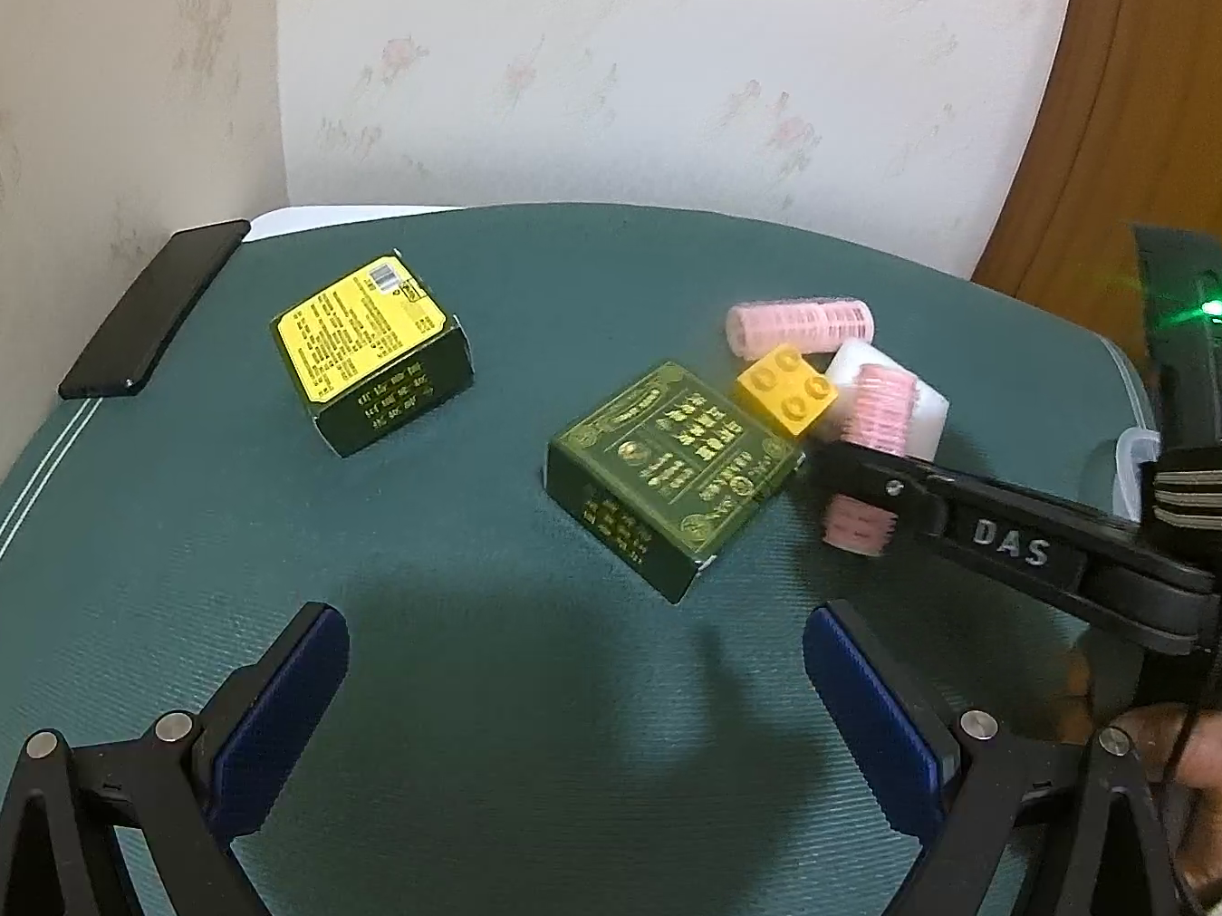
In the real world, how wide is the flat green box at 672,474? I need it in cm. Around 6.1cm across.
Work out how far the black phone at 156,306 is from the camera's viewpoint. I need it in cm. The camera is 25.5cm from the black phone at 156,306.
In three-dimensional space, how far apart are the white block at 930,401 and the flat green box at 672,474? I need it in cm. About 13.3cm.
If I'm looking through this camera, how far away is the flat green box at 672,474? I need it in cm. 17.6cm from the camera.
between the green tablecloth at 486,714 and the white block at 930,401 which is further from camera That would be the white block.
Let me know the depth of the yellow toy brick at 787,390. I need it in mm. About 200mm from the camera.
